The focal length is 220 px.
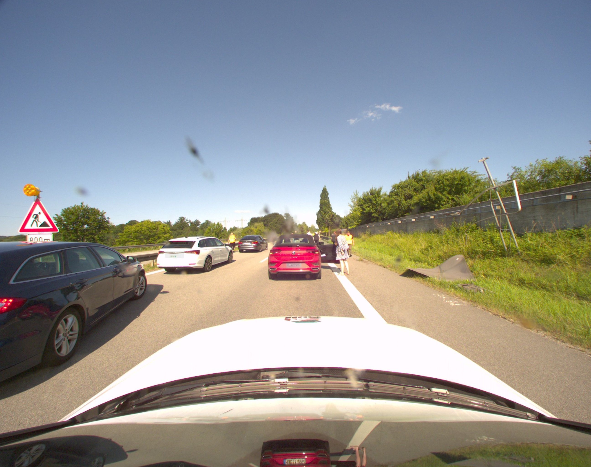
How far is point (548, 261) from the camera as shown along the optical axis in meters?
6.43

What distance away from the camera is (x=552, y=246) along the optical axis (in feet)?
22.0

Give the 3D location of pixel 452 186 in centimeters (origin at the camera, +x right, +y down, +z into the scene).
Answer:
(1060, -314, 1532)

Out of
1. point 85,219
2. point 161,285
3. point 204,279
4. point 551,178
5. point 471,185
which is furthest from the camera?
point 85,219

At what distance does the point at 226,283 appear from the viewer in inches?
276

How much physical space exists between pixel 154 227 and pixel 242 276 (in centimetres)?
4169

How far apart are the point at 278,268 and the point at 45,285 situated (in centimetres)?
500

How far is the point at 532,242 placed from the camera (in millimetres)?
7211

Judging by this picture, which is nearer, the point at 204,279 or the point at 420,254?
the point at 204,279

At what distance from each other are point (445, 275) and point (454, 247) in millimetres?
3222

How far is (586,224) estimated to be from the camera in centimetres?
680

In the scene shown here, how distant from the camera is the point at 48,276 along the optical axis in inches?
103

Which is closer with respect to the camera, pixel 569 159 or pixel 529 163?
pixel 569 159

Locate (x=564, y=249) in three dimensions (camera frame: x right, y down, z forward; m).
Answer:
(7.50, 0.48, 6.26)

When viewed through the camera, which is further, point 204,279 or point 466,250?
point 466,250

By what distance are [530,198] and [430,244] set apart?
432 centimetres

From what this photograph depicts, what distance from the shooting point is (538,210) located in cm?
820

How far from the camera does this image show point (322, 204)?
210ft

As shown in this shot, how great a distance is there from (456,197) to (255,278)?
49.5ft

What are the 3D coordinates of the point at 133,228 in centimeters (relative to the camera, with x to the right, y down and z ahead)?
(-2973, -73, 3969)

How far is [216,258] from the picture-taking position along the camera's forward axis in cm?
1008

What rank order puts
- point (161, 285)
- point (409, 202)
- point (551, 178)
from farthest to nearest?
1. point (409, 202)
2. point (551, 178)
3. point (161, 285)

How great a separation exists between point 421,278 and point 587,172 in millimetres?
7582
